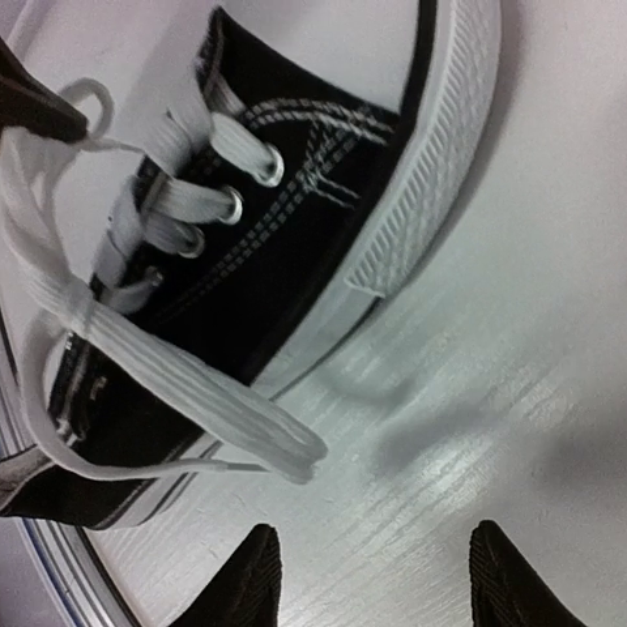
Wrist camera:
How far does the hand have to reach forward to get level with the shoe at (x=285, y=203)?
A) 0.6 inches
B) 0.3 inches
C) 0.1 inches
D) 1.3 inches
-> D
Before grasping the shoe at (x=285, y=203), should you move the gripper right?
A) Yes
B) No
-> B
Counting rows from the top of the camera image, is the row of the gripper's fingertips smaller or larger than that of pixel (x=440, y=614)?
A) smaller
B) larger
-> A
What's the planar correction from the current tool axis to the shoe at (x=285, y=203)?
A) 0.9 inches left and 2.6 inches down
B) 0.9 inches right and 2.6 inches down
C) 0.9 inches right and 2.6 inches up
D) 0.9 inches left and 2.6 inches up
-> D
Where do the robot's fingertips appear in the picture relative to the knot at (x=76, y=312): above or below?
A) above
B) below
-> B
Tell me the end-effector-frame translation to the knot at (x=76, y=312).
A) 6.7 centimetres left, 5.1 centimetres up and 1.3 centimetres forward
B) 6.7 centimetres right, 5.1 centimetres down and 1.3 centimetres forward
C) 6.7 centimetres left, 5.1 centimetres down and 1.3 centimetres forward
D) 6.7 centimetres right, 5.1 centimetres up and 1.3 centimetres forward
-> A
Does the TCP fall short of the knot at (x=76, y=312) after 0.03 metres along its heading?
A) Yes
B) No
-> B
